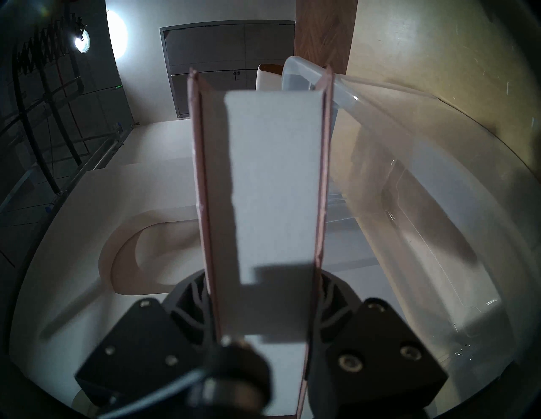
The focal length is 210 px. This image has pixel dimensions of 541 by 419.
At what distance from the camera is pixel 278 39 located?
2895 millimetres

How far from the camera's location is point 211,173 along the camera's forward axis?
80 millimetres

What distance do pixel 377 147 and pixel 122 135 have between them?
4.25 metres

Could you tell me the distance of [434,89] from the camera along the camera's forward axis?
256 mm

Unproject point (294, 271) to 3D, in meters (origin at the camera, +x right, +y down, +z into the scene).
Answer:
(0.013, 0.028, 0.090)

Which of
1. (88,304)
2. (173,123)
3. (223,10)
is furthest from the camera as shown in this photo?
(173,123)

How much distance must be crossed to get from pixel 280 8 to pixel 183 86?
200.6 cm

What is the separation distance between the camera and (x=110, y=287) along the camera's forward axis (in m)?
1.37

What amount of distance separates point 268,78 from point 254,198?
7.686ft

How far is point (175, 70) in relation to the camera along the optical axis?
3081 mm

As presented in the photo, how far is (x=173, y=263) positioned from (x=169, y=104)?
10.523 feet

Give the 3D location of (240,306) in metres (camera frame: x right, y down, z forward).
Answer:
(-0.012, 0.046, 0.094)

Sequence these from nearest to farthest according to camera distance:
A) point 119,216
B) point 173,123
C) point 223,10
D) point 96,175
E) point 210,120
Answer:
point 210,120, point 119,216, point 96,175, point 223,10, point 173,123

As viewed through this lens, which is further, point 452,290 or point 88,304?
point 88,304

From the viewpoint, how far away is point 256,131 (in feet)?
0.25

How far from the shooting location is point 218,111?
0.07 m

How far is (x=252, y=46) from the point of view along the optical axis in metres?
2.94

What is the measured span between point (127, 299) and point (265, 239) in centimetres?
152.7

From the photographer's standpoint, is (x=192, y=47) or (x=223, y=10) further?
(x=192, y=47)

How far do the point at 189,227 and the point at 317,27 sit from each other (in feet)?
8.59

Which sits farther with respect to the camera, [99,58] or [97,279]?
[99,58]

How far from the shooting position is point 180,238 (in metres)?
1.79

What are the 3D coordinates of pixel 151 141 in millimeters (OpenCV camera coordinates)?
(-1863, -1092, 3170)
